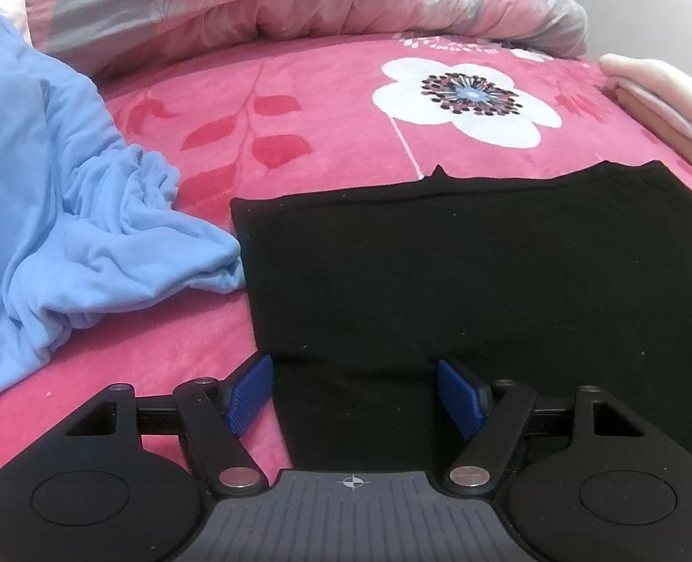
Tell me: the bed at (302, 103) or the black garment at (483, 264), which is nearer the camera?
black garment
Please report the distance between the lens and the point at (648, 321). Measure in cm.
18.0
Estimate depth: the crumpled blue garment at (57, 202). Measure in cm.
18.9
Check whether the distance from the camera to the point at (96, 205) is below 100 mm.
No
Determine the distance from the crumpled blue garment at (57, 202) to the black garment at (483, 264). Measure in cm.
25.6
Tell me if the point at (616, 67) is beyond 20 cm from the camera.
Yes
